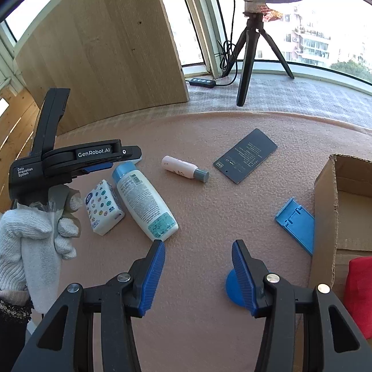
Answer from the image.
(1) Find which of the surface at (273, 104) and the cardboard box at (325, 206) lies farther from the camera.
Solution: The surface at (273, 104)
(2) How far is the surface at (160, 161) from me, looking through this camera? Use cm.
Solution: 27.6 cm
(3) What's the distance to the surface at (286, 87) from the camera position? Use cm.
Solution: 29.4 cm
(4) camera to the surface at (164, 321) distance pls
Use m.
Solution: 0.159 m
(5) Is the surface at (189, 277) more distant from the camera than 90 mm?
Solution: Yes
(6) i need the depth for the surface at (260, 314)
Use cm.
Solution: 5.6 cm
